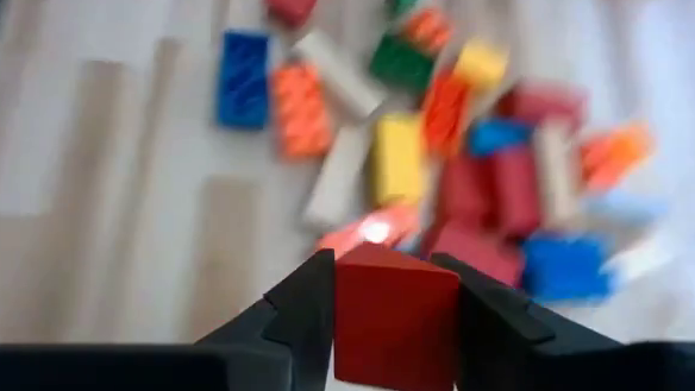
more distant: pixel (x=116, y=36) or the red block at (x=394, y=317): pixel (x=116, y=36)
